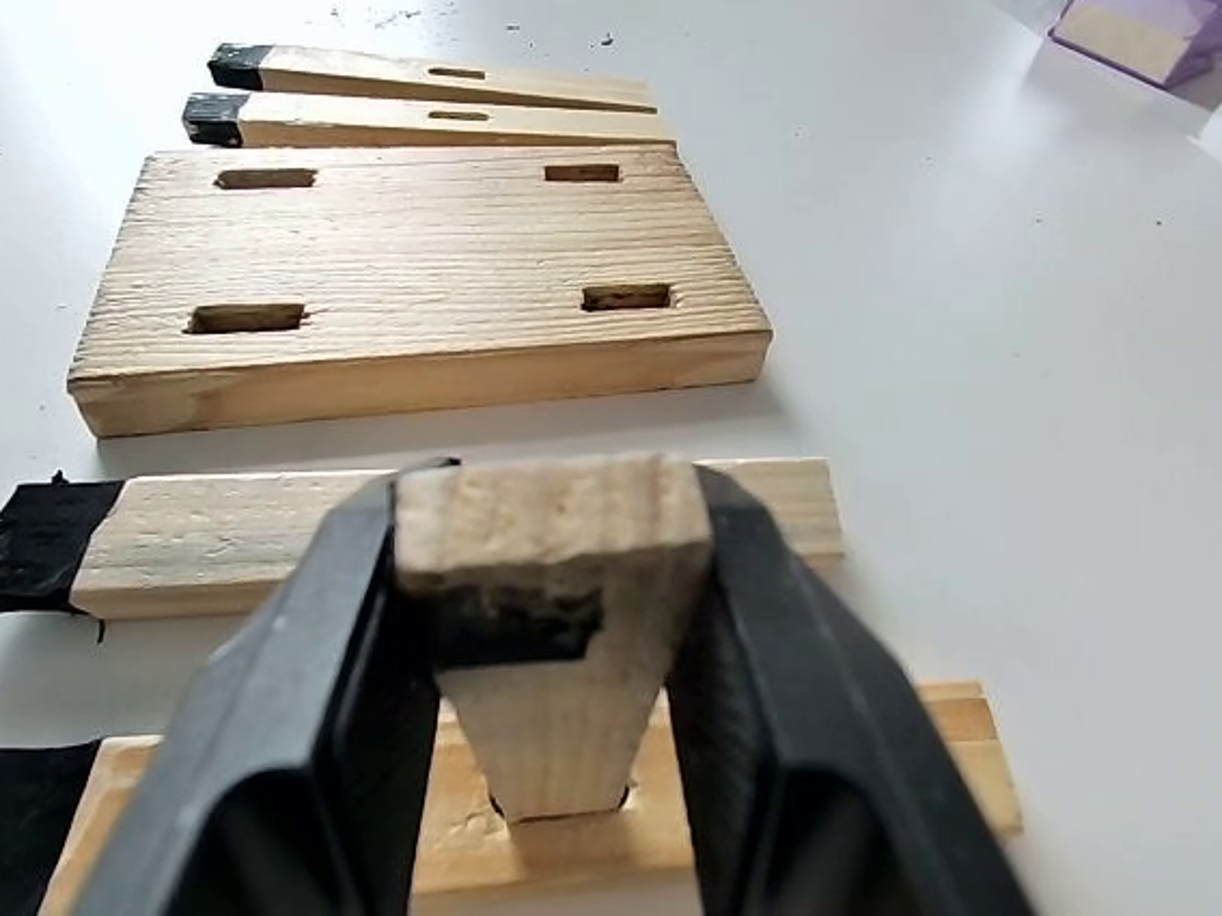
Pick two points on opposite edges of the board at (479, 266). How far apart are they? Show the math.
Real size ≈ 20.5 cm
Edge pixels: (95, 298), (726, 247)
Size in the image = sqrt((726 - 95)^2 + (298 - 247)^2) = 633 px
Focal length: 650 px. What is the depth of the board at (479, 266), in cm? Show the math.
Distance from the camera = focal length * real size / size in the image = 650 * 20.5 / 633 = 21.1 cm
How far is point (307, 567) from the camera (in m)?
0.07
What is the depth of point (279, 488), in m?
0.17
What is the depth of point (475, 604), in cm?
6.6
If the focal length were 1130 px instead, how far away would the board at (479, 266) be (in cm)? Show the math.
Distance from the camera = focal length * real size / size in the image = 1130 * 20.5 / 633 = 36.6 cm
